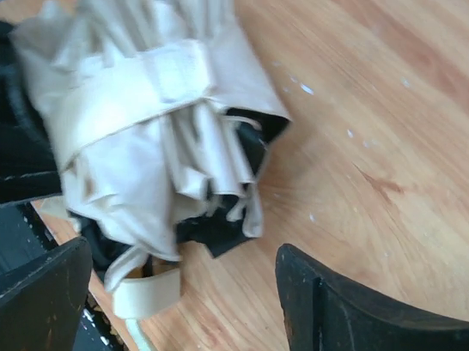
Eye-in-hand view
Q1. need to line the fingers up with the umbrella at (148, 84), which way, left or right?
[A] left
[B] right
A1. A

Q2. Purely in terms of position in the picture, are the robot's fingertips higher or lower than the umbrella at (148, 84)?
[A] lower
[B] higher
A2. A

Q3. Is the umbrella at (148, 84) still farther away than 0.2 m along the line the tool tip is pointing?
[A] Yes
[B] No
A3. B

